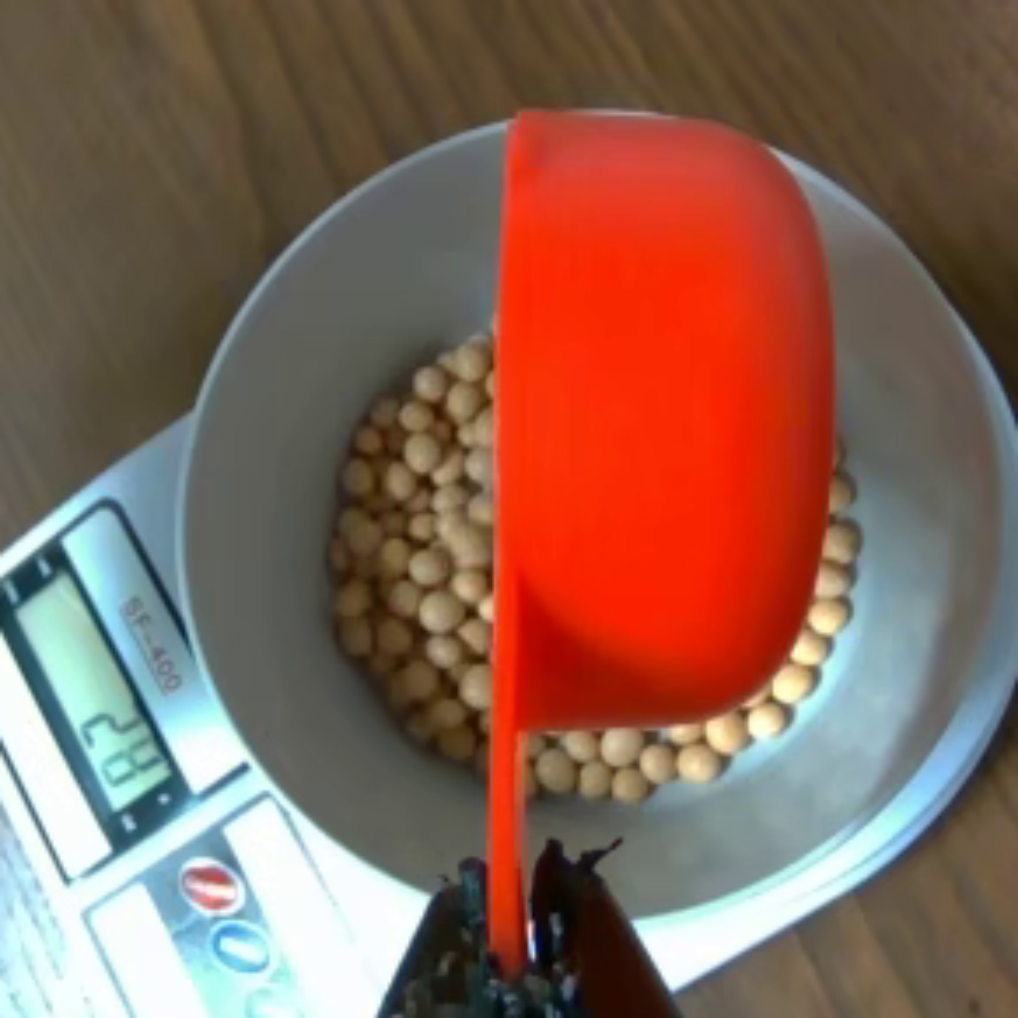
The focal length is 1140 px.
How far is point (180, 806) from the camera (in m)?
0.239
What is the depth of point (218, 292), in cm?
27.1
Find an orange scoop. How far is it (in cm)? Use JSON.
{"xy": [666, 316], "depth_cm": 9.4}
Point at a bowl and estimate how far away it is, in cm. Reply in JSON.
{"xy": [372, 295], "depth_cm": 19.0}
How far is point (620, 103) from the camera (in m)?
0.256
